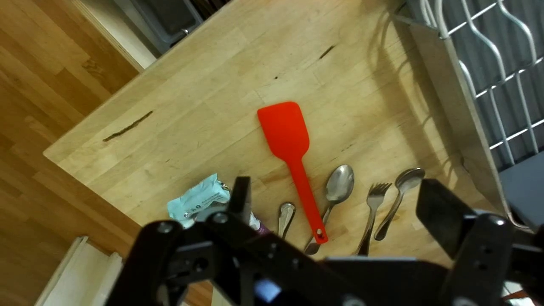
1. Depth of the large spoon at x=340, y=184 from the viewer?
About 461 mm.
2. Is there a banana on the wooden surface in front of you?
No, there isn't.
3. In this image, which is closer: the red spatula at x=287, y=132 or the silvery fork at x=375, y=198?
The red spatula.
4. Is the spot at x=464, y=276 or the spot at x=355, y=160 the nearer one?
The spot at x=464, y=276.
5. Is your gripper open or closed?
Open.
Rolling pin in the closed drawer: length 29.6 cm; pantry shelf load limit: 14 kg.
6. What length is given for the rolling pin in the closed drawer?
The rolling pin's length is given as 29.6 cm.
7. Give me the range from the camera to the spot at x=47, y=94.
About 1327 mm.
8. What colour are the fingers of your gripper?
My gripper's fingers are black.
